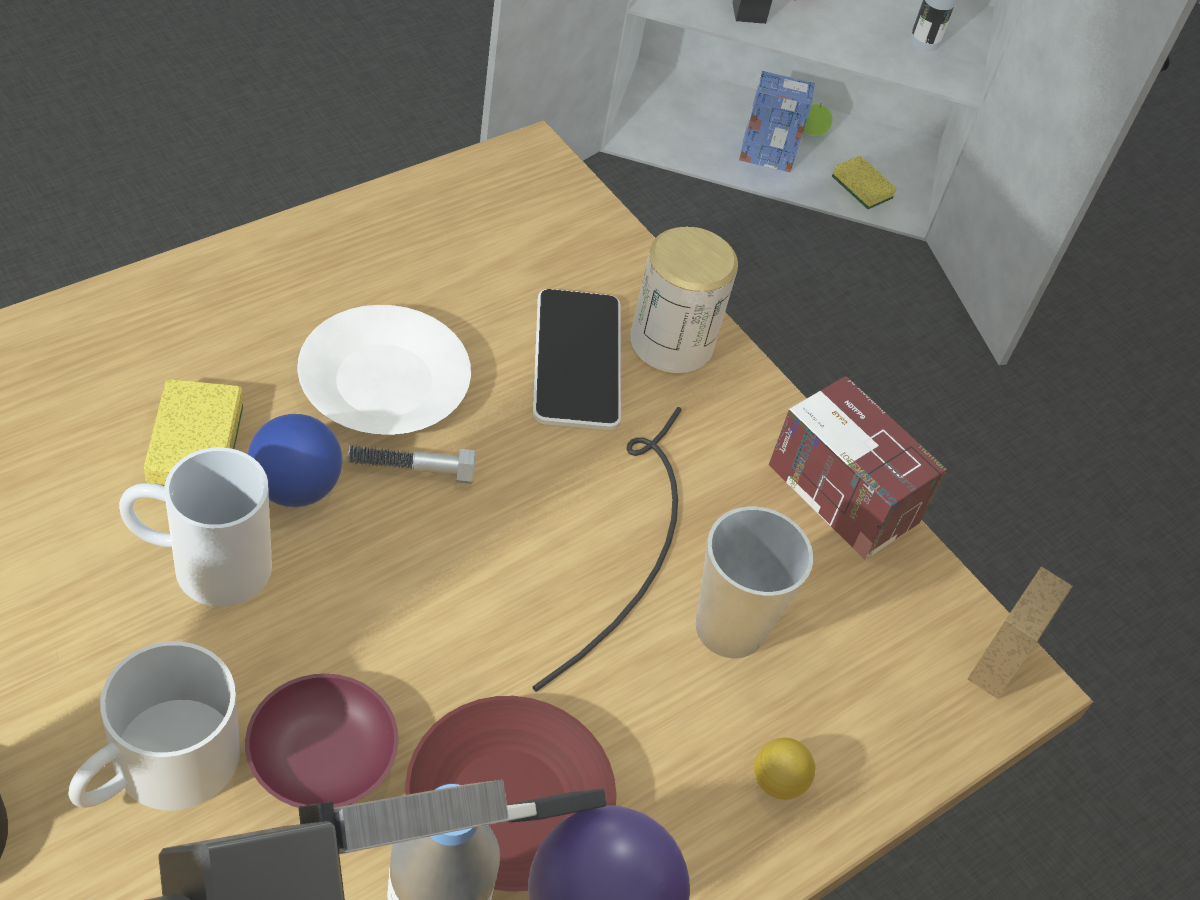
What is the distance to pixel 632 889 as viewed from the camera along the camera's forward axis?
59.9 cm

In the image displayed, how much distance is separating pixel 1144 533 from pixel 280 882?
2.053 meters

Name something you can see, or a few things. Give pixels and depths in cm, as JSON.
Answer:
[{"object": "bottle", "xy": [445, 866], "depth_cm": 83.9}, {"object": "mug", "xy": [207, 549], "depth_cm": 105.4}]

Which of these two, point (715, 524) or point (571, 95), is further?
point (571, 95)

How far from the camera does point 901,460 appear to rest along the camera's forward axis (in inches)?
46.94

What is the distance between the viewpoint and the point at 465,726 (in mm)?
1060

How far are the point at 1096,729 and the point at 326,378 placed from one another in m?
1.330

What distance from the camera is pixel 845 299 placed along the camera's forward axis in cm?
257.0

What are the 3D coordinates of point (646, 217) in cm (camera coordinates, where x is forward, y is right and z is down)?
(262.7, 8.0, -40.0)

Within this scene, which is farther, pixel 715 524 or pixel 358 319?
pixel 358 319

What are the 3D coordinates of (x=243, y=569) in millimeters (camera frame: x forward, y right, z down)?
(1084, -253, 85)

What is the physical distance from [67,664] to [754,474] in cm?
55.1

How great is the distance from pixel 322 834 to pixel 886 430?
2.509ft

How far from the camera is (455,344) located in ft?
4.188

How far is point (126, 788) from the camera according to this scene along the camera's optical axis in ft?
3.304

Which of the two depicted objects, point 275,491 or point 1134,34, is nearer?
point 275,491

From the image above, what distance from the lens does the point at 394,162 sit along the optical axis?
2.624 m

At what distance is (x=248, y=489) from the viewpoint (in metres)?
1.103
